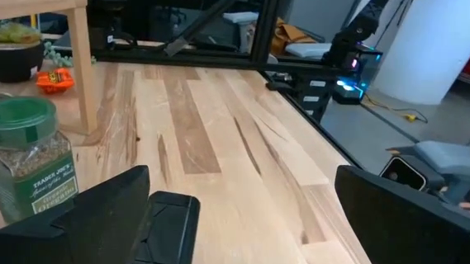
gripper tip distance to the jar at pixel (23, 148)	13.6 cm.
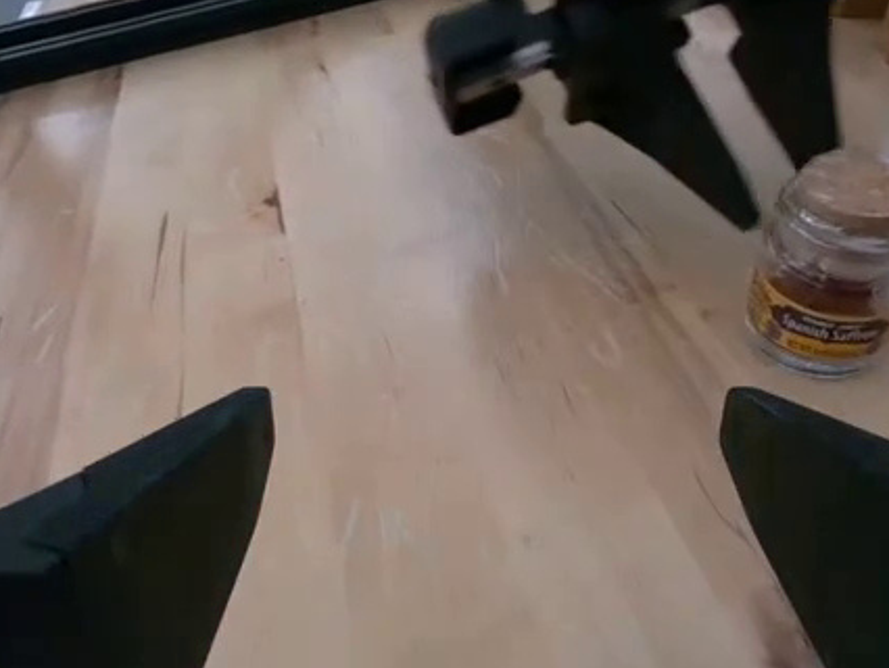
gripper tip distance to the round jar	12.0 cm.
